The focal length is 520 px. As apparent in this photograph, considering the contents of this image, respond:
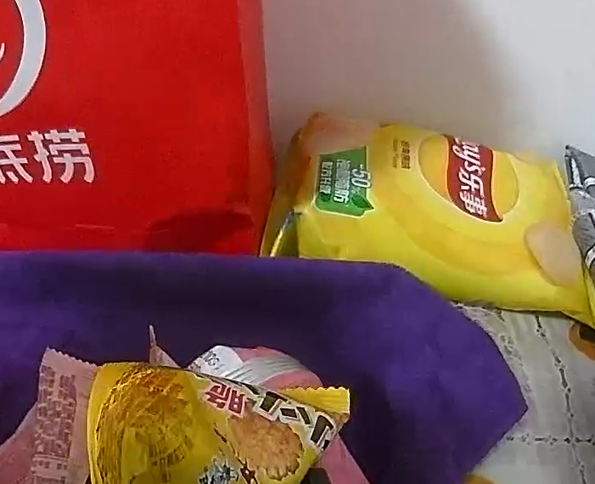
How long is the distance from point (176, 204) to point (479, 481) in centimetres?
17.3

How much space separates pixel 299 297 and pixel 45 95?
0.139m

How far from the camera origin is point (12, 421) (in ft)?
0.659

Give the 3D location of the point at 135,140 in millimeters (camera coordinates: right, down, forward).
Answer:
(-62, -42, 198)

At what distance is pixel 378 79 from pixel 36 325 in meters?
0.243

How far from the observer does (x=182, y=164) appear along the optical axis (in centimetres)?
20.5

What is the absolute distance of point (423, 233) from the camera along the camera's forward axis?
0.820 ft

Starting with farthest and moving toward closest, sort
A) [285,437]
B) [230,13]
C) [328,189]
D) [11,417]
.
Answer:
[328,189] > [11,417] > [230,13] > [285,437]

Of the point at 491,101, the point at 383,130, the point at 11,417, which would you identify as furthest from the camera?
the point at 491,101

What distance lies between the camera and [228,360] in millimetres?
152

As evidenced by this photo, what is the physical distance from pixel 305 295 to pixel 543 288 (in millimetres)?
124

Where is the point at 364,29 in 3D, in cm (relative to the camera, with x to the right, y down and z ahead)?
(4.3, -12.8, 29.5)

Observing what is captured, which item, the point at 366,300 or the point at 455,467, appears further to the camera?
the point at 366,300

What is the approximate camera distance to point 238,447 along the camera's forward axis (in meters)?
0.095

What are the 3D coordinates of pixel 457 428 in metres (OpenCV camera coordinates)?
(0.065, 0.070, 0.191)

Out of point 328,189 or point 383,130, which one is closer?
point 328,189

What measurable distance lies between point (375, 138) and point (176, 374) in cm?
21.3

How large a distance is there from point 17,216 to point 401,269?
183mm

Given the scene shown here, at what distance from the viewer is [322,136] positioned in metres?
0.286

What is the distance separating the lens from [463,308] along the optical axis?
260 millimetres

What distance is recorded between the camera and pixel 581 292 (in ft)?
0.820

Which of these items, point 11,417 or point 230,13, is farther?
point 11,417

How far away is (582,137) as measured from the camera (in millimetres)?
328
